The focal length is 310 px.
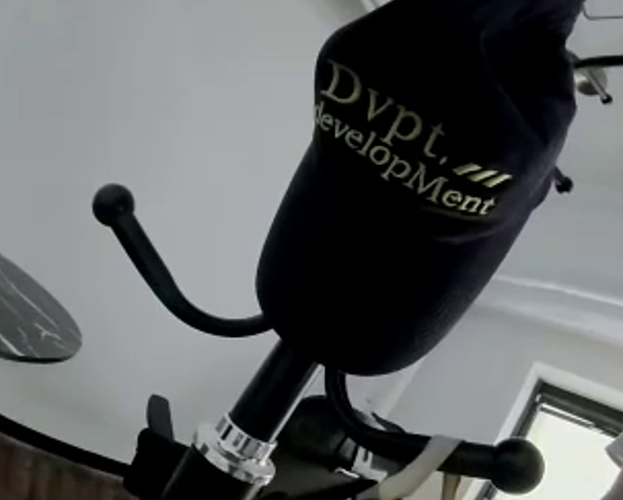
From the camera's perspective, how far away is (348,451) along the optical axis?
2.110ft

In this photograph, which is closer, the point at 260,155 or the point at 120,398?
the point at 120,398

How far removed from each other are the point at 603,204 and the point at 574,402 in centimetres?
149.8

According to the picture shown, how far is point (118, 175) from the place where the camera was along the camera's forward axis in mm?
1278

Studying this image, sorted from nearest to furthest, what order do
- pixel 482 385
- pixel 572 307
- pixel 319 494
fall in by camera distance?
1. pixel 319 494
2. pixel 572 307
3. pixel 482 385

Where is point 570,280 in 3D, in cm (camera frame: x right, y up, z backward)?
(132.0, -7.4, -127.7)

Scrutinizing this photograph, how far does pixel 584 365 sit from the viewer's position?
1255mm

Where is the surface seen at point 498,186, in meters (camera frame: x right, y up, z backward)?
(0.063, 0.026, -0.100)

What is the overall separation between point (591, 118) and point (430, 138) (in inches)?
98.48

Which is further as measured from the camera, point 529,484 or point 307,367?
point 307,367

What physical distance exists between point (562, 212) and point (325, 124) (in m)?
2.539

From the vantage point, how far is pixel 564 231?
1.783 m

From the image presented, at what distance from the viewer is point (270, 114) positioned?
1626 mm

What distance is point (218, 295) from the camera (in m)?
1.525

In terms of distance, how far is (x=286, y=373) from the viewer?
165 mm

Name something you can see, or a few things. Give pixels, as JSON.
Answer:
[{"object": "beige strap", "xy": [418, 470]}]

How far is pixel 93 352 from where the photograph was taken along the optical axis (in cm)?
121.6

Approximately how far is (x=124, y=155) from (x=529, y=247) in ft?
7.596
